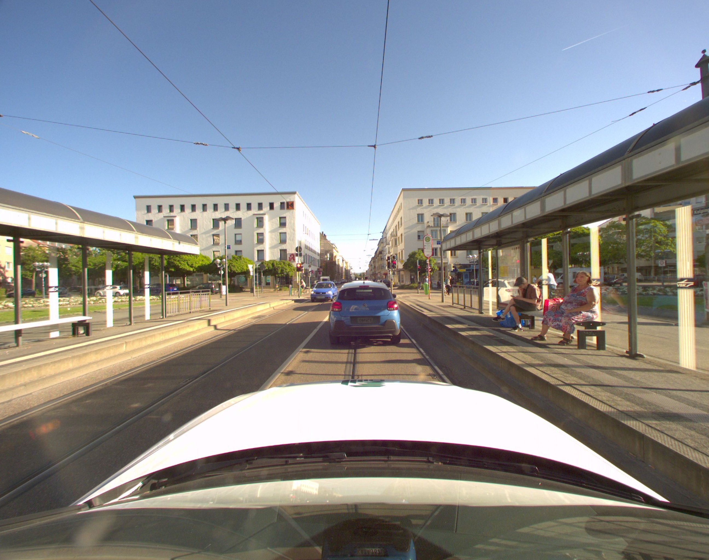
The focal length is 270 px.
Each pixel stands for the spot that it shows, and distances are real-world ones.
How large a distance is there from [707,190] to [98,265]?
2245 inches

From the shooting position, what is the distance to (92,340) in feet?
19.0

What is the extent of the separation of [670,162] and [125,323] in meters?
12.6

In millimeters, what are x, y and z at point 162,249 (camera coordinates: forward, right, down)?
(7872, -5856, -847)

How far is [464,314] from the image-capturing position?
892cm

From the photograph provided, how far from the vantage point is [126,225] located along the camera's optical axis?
6.65m

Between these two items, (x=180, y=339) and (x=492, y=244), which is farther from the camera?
(x=492, y=244)

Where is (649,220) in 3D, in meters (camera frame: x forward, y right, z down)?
(56.83, 62.16, -12.20)

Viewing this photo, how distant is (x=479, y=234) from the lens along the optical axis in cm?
646

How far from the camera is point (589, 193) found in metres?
3.30

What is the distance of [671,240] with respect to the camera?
11.7ft

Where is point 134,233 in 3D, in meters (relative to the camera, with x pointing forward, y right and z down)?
(6.72, -5.69, -1.12)

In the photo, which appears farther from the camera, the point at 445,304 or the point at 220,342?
the point at 445,304

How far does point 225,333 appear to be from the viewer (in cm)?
800

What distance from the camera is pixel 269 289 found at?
149 ft

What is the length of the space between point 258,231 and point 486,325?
48.9m

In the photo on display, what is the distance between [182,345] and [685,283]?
9.33 m

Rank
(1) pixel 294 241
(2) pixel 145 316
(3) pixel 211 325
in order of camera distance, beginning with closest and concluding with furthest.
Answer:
1. (3) pixel 211 325
2. (2) pixel 145 316
3. (1) pixel 294 241

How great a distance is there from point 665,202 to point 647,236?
71990mm

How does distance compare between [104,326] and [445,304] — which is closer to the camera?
[104,326]

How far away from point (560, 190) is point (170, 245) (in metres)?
9.52

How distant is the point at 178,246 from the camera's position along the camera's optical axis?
27.4 feet

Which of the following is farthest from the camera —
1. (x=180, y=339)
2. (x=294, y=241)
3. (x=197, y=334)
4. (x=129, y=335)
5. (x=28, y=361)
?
(x=294, y=241)
